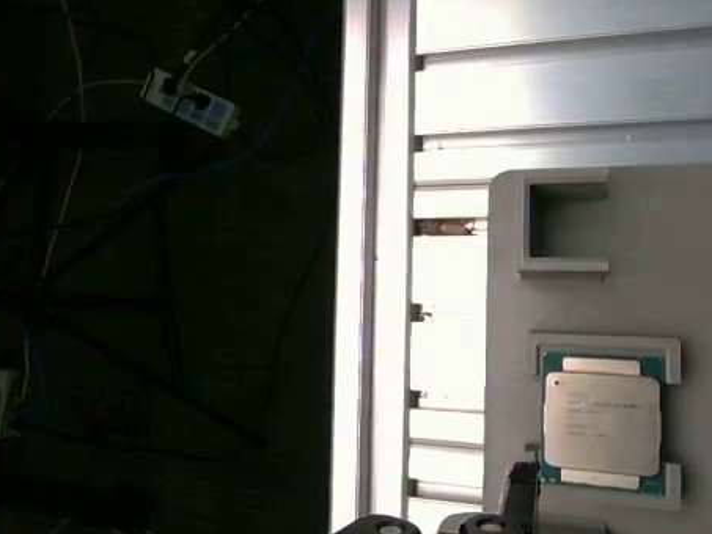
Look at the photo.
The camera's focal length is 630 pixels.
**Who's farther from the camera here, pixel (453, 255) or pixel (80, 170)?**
pixel (80, 170)

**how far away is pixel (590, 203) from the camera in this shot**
25 centimeters

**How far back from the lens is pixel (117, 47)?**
142 centimeters

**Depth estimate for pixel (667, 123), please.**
25 centimeters

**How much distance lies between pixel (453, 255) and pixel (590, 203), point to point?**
6 centimeters

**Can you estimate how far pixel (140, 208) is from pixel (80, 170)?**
20 centimeters

